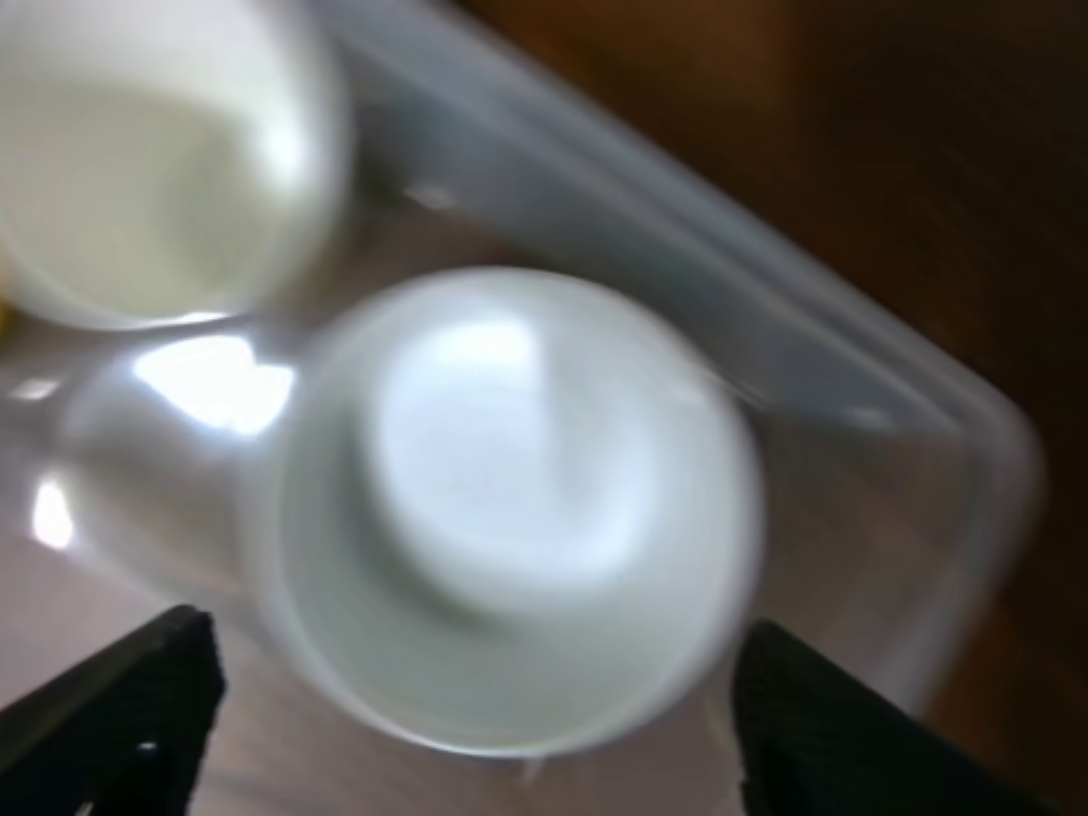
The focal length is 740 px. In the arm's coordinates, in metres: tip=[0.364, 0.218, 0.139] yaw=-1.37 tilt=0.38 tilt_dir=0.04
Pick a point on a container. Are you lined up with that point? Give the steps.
Container: pixel (32, 520)
Spot straight below the gripper: (443, 503)
Offset right in the picture: about -0.133 m
Offset up in the picture: about -0.012 m
Picture right, in the arm's axes = (cos(yaw), sin(yaw)) = (cos(-1.37), sin(-1.37)) = (0.199, -0.980)
Picture up, in the arm's axes = (-sin(yaw), cos(yaw)) = (0.980, 0.199)
Move = offset right * picture right + offset up * picture up = -0.133 * (0.199, -0.980) + (-0.012) * (0.980, 0.199) = (-0.038, 0.128) m
New position = tip + move = (0.364, 0.218) + (-0.038, 0.128) = (0.326, 0.346) m
Distance to move = sqrt((-0.038)^2 + 0.128^2) = 0.134 m
Lined up (within 0.02 m)? 0.134 >= 0.02, so no
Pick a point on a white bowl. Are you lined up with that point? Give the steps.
White bowl: pixel (506, 511)
Spot straight below the gripper: (443, 503)
Offset right in the picture: about 0.019 m
Offset up in the picture: about -0.003 m
Picture right, in the arm's axes = (cos(yaw), sin(yaw)) = (cos(-1.37), sin(-1.37)) = (0.199, -0.980)
Picture up, in the arm's axes = (-sin(yaw), cos(yaw)) = (0.980, 0.199)
Move = offset right * picture right + offset up * picture up = 0.019 * (0.199, -0.980) + (-0.003) * (0.980, 0.199) = (0.001, -0.019) m
New position = tip + move = (0.364, 0.218) + (0.001, -0.019) = (0.365, 0.199) m
Distance to move = sqrt(0.001^2 + (-0.019)^2) = 0.019 m
Lined up (within 0.02 m)? 0.019 < 0.02, so yes
